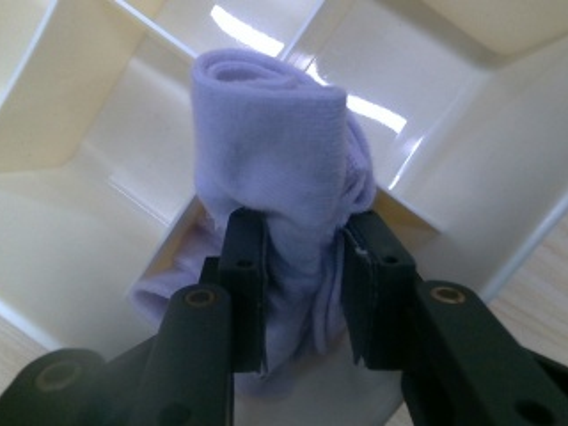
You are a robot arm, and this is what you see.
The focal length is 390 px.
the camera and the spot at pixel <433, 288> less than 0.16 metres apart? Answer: Yes.
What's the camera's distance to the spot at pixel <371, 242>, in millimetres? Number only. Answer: 81
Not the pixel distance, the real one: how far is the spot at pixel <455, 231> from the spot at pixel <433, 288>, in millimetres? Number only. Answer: 30
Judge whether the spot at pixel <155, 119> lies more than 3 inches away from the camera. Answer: Yes.
